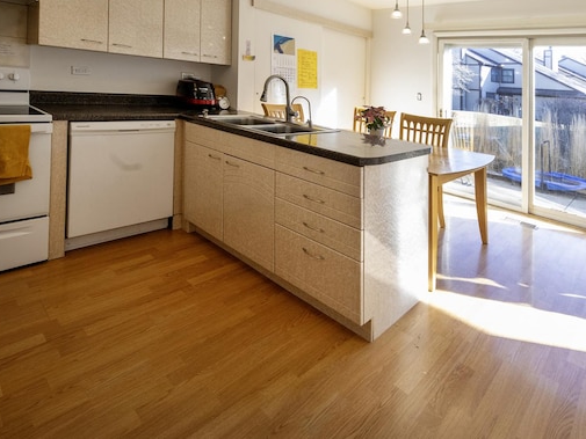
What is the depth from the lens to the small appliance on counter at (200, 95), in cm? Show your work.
Edge pixels: (176, 94), (215, 94)
Real span parallel to the image plane ≈ 33.5 cm
Span in pixels = 215 - 176 = 39 px
Focal length ≈ 400 px
Distance from the camera = focal length · real span / span in pixels = 400 · 33.5 / 39 = 343.6 cm
